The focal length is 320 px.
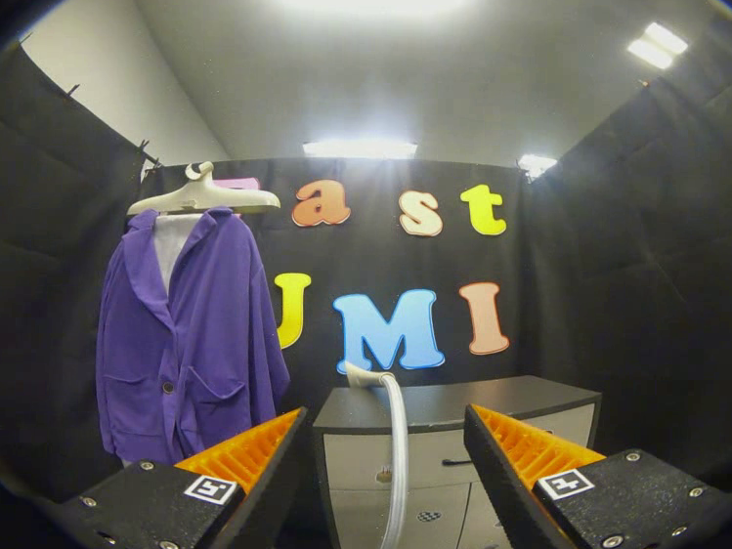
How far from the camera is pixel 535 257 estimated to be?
1.100 metres

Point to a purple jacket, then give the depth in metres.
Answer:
[190, 330], 0.490 metres

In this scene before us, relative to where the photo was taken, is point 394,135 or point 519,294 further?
point 394,135

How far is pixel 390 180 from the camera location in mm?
1279

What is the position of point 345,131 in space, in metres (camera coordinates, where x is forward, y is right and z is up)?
(2.846, -0.219, 1.603)

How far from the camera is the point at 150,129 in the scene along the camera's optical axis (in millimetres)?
1615

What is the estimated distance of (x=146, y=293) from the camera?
49.3 cm

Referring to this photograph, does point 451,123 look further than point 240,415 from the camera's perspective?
Yes

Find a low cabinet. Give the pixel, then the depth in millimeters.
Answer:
(453,404), 537 millimeters

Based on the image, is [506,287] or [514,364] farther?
[506,287]

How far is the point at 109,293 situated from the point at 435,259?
1.005m

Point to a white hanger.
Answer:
(202, 196)

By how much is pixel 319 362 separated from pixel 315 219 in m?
0.605

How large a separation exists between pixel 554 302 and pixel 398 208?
0.711 meters

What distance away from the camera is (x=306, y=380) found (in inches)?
37.69

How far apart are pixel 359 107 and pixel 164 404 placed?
9.257 feet

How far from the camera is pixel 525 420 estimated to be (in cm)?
41.7

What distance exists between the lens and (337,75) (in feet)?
6.696

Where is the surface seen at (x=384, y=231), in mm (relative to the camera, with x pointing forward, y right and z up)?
(1174, 68, 185)

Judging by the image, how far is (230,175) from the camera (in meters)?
1.262
